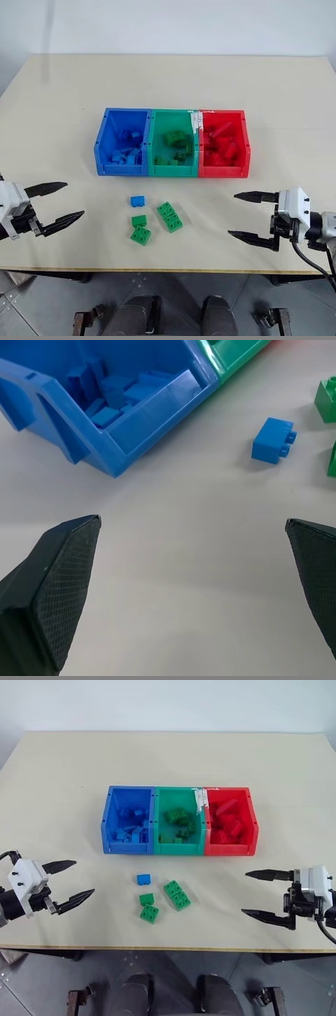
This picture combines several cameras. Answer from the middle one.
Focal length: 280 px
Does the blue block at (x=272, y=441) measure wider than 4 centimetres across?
no
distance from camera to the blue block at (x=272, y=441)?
The range from the camera to the blue block at (x=272, y=441) is 7.6 inches.
